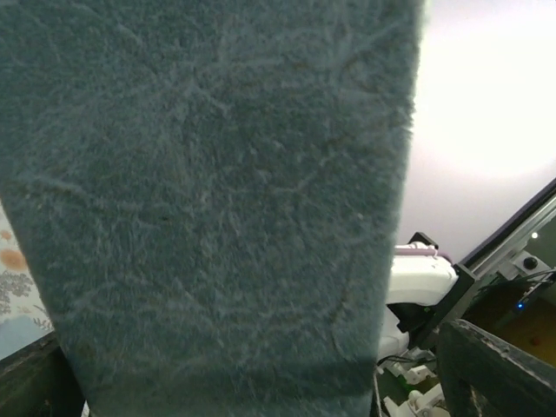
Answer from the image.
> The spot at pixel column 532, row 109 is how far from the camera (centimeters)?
about 72.9 cm
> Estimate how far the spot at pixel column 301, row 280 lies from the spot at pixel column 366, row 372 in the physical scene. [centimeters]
about 3.0 cm
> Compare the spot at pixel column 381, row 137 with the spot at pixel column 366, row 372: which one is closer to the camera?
the spot at pixel column 381, row 137
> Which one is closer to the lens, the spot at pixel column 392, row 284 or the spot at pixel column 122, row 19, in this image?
the spot at pixel column 122, row 19
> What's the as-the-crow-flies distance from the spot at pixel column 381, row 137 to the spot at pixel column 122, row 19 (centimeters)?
about 4.0 cm
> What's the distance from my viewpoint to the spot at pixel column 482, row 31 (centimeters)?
about 69.7 cm
